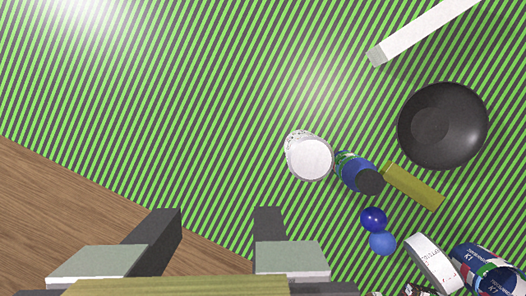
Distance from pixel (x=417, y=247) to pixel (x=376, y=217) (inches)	2.7
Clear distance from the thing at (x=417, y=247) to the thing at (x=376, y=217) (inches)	1.4
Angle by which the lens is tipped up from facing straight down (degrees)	8
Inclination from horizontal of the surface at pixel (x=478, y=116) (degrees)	53
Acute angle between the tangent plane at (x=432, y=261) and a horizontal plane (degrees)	39
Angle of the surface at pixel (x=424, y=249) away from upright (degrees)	28
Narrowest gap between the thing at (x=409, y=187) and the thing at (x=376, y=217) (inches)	1.6
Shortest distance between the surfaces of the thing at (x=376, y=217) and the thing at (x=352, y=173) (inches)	2.1
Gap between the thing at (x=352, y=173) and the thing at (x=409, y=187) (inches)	1.3
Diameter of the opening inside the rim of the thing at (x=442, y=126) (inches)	4.9
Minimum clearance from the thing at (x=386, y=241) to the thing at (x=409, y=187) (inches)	2.4
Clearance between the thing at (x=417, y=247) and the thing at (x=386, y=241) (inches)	0.4
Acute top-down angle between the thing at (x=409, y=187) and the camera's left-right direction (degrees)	34
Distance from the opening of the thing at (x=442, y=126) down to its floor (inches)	1.2
